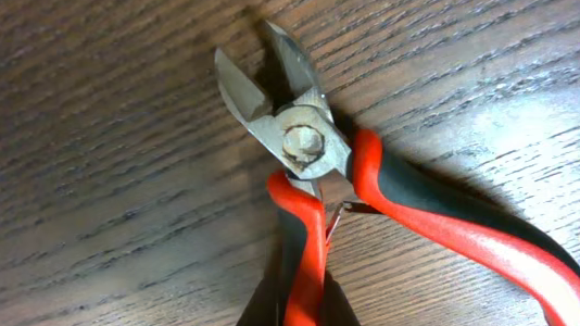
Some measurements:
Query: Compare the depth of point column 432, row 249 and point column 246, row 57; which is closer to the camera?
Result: point column 246, row 57
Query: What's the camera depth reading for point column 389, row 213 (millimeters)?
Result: 77 millimeters
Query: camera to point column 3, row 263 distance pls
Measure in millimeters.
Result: 94 millimeters
